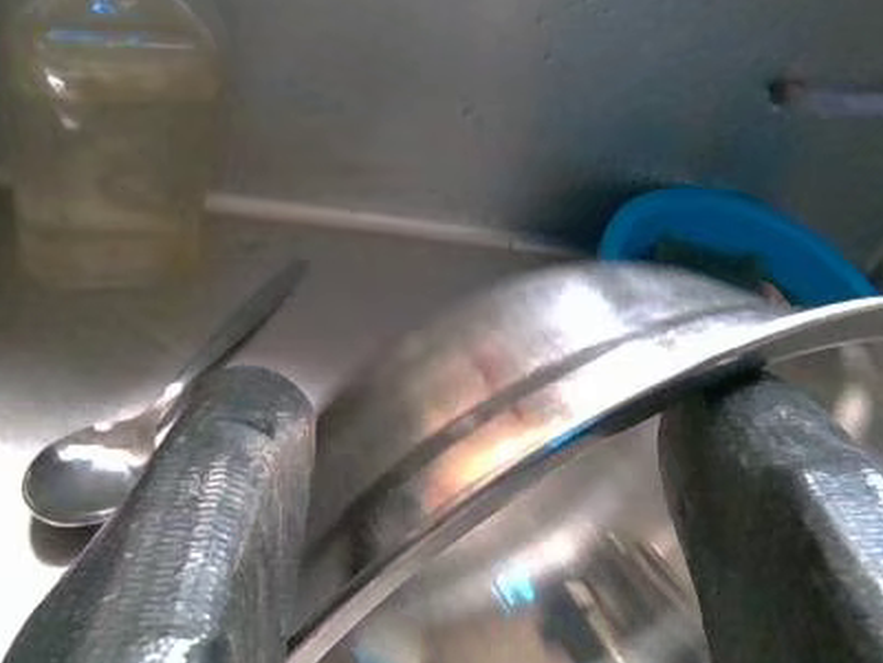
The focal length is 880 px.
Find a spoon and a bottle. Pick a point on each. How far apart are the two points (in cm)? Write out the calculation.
Spoon: at (84, 474), depth ≈ 31.5 cm
Bottle: at (115, 47), depth ≈ 29.5 cm
Offset in the image plane ≈ 14.9 cm
Depth offset = 31.5 - 29.5 = 2.0 cm
Distance = √(offset in the image plane² + depth offset²) = √(14.9² + 2.0²) = 15.0 cm
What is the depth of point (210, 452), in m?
0.077
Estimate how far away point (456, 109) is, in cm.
38.9
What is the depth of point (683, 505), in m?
0.094
